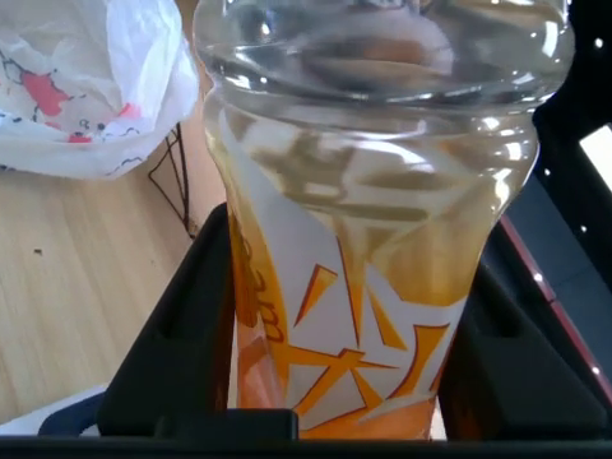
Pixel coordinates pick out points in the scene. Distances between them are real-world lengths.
Operator: What's the as-the-crow-flies distance from the spot at (93, 58) to the spot at (152, 87)?
Robot: ~79 mm
Operator: What is the depth value of the spot at (109, 106)?
Robot: ~385 mm
Operator: From where the camera stands, is the spot at (152, 87) or the spot at (49, 189) closer?
Robot: the spot at (49, 189)
Operator: From this vantage point, how far off is the spot at (13, 347)?
Robot: ~219 mm
Operator: The spot at (119, 133) — depth?
Robot: ~351 mm
Operator: Estimate the real-world distance between the spot at (119, 133) and the spot at (87, 327).
Robot: ~167 mm
Operator: Roughly how far is the spot at (13, 347) from the spot at (49, 189) in the actual scene?
Robot: ~138 mm
Operator: depth of the spot at (93, 58)
Robot: ~392 mm
